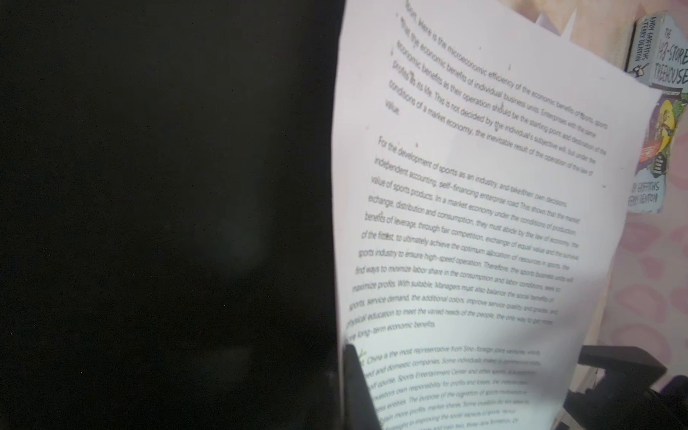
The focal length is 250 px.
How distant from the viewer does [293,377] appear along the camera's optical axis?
89 millimetres

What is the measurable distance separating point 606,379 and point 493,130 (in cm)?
18.3

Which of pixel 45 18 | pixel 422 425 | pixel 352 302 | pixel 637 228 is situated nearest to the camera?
pixel 45 18

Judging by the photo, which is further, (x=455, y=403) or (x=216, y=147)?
(x=455, y=403)

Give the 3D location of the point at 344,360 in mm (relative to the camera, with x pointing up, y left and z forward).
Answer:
(-45, 0, 83)

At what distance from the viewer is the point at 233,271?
7.1 cm

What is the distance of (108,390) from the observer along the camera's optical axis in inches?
2.32

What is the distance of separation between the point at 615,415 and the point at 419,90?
0.795ft

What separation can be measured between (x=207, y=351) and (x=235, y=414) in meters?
0.03

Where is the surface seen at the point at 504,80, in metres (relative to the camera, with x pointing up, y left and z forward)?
(0.059, -0.076, 0.120)

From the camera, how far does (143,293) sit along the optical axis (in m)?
0.06

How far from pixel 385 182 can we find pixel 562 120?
0.12 meters

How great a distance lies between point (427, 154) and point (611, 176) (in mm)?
148

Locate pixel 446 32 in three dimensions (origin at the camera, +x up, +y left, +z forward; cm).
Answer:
(6.9, -4.2, 10.2)

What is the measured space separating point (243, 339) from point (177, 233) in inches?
1.40

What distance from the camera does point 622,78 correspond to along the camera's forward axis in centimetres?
15.3

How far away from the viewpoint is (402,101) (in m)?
0.10

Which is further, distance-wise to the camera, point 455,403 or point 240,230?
point 455,403

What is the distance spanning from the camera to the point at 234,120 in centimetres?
6.5

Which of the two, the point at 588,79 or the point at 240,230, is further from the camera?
the point at 588,79

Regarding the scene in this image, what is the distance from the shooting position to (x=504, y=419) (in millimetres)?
165

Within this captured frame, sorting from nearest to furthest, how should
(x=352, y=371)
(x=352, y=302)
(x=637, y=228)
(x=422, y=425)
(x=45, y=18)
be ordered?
1. (x=45, y=18)
2. (x=352, y=371)
3. (x=352, y=302)
4. (x=422, y=425)
5. (x=637, y=228)

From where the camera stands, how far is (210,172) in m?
0.06
